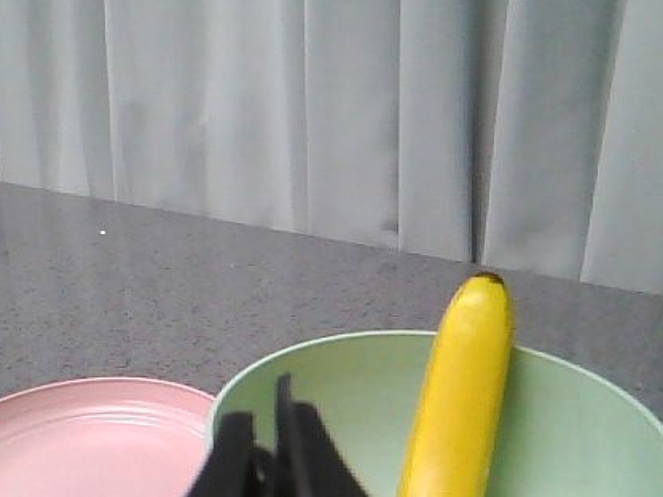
Calculate the distance from point x=427, y=281 to the bowl at pixel x=580, y=481. I need it in m. Answer in a sentence.
The estimated distance from the bowl at pixel x=580, y=481 to point x=427, y=281 is 0.418 metres.
Is point x=123, y=295 or is the bowl at pixel x=580, y=481 the farther one from the camera? Answer in a sentence.
Of point x=123, y=295 and the bowl at pixel x=580, y=481, the one sitting further away is point x=123, y=295.
How much distance separates the camera from point x=427, y=281, in m? Answer in a sentence.
The range from the camera to point x=427, y=281 is 0.805 metres.
